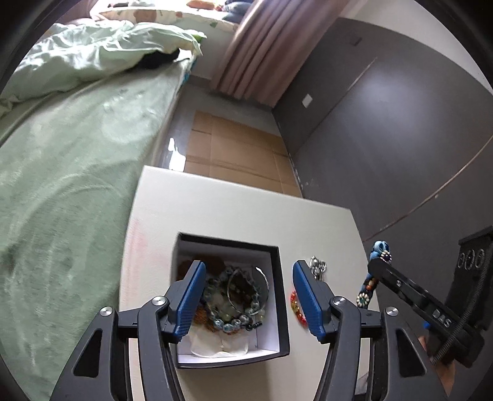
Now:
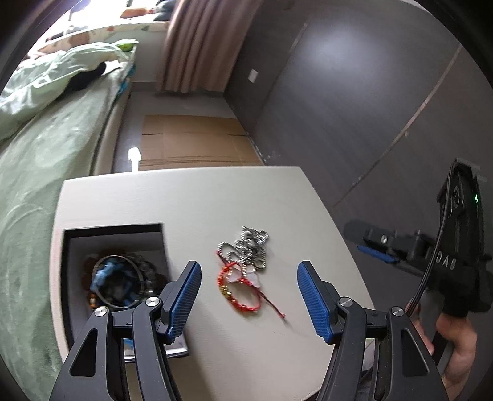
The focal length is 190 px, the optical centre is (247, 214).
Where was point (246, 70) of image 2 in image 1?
[301, 93]
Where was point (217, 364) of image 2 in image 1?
[279, 365]
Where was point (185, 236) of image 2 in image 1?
hidden
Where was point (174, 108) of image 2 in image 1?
[225, 111]
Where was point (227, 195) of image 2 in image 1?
[300, 225]
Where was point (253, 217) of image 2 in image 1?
[317, 248]
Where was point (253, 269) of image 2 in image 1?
hidden
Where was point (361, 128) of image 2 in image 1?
[400, 181]
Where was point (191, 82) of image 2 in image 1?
[245, 90]
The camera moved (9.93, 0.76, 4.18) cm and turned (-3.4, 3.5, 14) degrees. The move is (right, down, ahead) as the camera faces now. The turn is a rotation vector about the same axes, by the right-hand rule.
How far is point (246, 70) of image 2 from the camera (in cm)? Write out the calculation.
In image 1: (301, 93)
Lens distortion: too large to triangulate
Depth ≈ 109.4 cm
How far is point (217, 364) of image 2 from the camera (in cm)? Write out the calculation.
In image 1: (279, 365)
Lens distortion: too large to triangulate
Depth ≈ 14.6 cm
